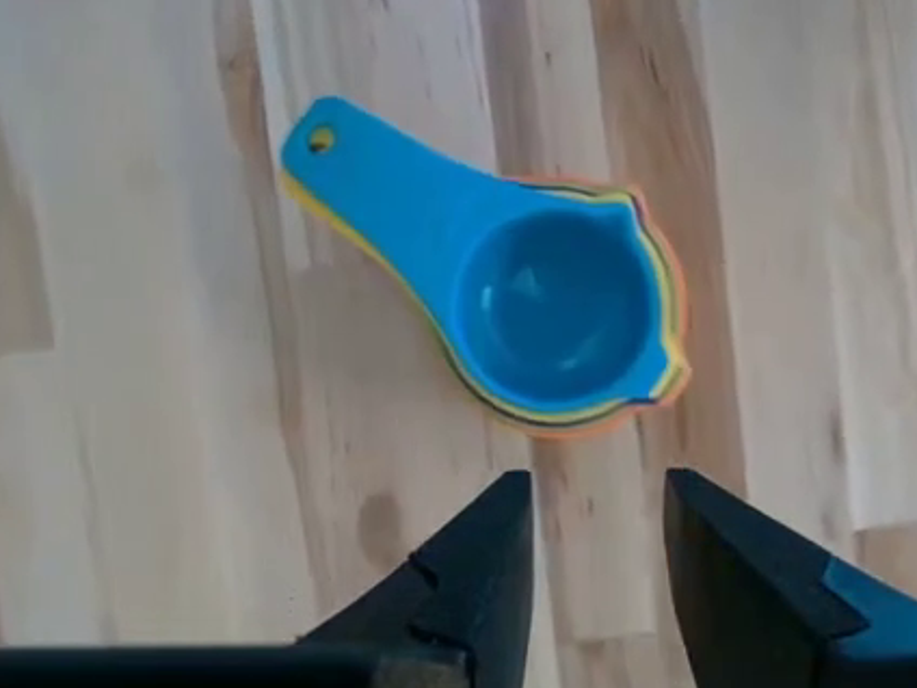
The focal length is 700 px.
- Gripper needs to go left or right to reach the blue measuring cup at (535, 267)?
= left
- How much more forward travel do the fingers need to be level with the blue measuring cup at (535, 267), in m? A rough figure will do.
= 0.14
